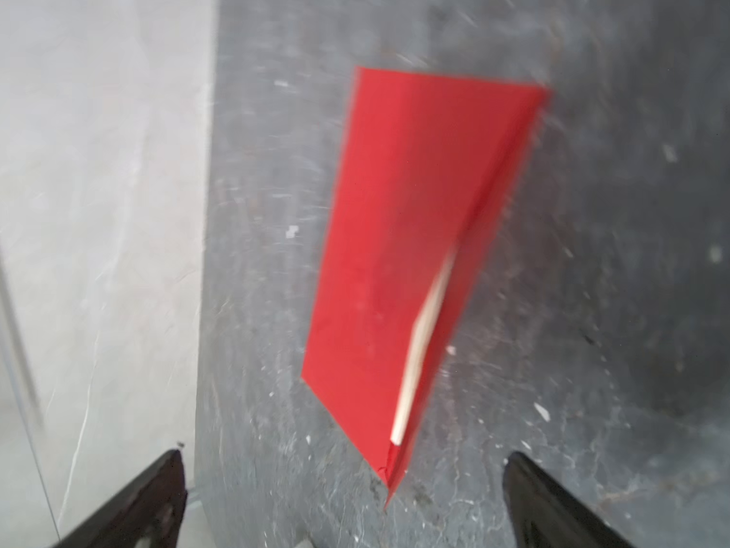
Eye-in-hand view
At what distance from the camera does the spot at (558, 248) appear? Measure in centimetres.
12.9 cm
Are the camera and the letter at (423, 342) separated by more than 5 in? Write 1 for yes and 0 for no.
1
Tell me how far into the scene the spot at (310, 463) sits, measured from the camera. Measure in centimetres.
28.4 cm
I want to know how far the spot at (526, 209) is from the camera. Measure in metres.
0.137 m
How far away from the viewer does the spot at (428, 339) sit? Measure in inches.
6.9 in
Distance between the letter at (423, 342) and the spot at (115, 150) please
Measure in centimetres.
40.3 cm
